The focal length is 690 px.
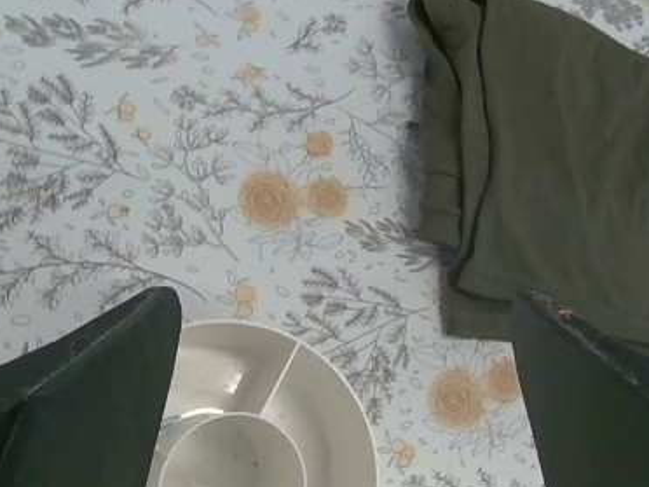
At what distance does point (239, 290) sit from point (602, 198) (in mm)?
272

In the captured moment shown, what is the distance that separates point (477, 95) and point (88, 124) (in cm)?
26.2

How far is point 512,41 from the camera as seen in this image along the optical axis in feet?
1.672

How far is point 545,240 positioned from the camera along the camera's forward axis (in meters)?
0.471

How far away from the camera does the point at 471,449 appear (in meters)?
0.451

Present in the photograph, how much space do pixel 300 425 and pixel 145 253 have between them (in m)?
0.141

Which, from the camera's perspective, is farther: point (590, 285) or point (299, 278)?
point (590, 285)

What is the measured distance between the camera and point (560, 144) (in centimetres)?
49.5

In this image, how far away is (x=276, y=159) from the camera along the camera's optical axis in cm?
46.2

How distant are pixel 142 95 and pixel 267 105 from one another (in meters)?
0.083

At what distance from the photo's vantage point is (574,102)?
514mm

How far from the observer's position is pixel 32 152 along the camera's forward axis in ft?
1.368

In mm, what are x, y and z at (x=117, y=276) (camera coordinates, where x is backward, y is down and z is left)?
(-413, 20, 123)

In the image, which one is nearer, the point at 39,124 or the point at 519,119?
the point at 39,124

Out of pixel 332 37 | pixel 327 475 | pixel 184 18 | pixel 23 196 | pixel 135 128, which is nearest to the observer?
pixel 327 475

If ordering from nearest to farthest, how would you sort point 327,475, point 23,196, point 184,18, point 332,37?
point 327,475, point 23,196, point 184,18, point 332,37

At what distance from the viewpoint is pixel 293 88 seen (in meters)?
0.481

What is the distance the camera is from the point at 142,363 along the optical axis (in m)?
0.128

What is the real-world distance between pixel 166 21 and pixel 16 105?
0.114m

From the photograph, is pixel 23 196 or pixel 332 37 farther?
pixel 332 37

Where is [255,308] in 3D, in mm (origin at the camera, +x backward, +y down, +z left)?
(-432, 40, 43)

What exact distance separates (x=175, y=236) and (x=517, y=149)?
0.242 metres

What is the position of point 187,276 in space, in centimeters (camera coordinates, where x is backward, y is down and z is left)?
(-42.5, 2.0, 8.4)
